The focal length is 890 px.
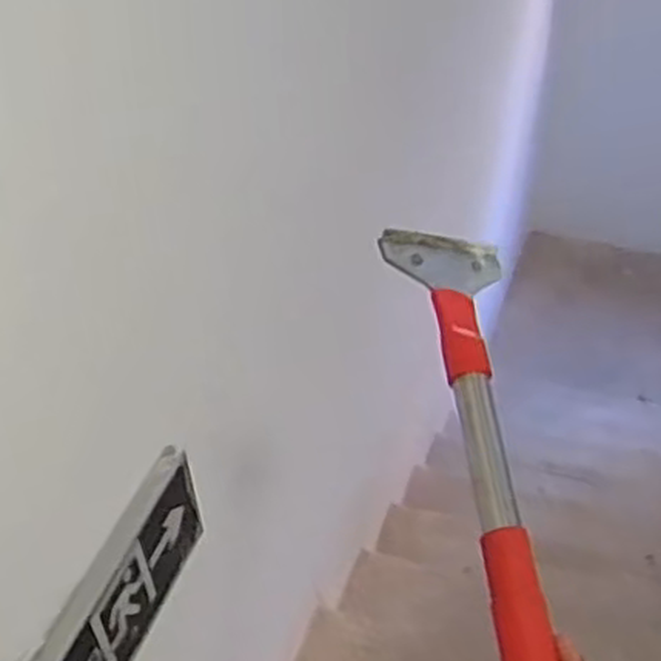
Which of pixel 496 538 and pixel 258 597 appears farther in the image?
pixel 258 597

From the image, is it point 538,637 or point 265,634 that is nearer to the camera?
point 538,637

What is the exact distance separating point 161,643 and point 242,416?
42.7 cm

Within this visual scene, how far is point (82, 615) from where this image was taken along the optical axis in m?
0.792

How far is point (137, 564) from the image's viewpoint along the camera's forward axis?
0.867 m

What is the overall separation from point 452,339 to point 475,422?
0.187 ft

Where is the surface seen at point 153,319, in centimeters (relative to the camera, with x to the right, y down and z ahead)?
(-30.4, -1.6, 153.0)

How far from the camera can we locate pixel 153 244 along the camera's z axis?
4.907 ft

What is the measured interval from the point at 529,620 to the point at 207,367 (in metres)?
1.184

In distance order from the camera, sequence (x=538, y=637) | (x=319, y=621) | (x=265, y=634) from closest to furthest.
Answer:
(x=538, y=637)
(x=265, y=634)
(x=319, y=621)

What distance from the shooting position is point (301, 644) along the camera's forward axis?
1608mm

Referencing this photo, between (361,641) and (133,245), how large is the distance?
83.1 cm

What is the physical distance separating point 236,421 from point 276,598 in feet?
1.085

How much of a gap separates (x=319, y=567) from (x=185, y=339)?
20.86 inches

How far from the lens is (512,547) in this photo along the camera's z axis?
1.472 feet

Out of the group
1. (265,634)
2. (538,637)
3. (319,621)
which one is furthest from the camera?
(319,621)

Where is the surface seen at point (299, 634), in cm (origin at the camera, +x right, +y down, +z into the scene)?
(-5.8, 56.7, 160.9)

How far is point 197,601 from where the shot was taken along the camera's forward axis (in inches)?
55.46

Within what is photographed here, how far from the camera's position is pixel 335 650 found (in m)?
1.617

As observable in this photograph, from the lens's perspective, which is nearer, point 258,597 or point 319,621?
point 258,597

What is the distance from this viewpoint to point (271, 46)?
5.654ft

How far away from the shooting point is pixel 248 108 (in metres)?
1.712

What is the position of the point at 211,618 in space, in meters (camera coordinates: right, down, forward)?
(-0.194, 0.471, 1.412)
